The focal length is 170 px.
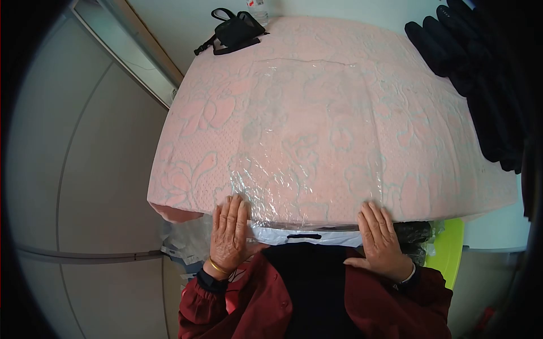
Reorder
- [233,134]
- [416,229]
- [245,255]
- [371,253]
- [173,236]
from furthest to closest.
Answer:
[173,236]
[416,229]
[233,134]
[245,255]
[371,253]

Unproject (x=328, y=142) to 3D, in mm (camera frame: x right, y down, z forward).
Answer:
(120, -73, 340)

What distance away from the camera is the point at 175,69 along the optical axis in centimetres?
76.9

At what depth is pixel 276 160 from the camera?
13.60 inches

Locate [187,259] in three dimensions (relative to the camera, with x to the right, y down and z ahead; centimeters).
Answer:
(-52.0, 51.5, 90.5)

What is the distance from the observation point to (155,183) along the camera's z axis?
37.9cm

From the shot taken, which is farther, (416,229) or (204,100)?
(416,229)

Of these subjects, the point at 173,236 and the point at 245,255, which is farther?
the point at 173,236

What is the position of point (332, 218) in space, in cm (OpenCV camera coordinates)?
(11.6, 7.7, 30.4)

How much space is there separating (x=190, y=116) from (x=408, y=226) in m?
0.946

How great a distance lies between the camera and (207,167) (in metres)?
0.367

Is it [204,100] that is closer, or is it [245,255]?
[245,255]

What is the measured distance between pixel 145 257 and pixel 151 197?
0.885 metres

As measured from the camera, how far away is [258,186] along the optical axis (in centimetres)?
33.7

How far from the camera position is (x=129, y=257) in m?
0.731

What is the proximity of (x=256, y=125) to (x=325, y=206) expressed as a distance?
0.226m

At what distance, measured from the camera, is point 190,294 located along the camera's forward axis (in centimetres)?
28.4

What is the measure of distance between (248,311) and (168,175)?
0.353m

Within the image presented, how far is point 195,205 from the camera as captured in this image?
0.349m

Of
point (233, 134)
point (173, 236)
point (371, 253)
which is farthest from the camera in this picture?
point (173, 236)

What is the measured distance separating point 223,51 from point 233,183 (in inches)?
18.11

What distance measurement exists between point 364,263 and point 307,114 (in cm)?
33.9

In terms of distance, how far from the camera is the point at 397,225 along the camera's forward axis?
605 millimetres
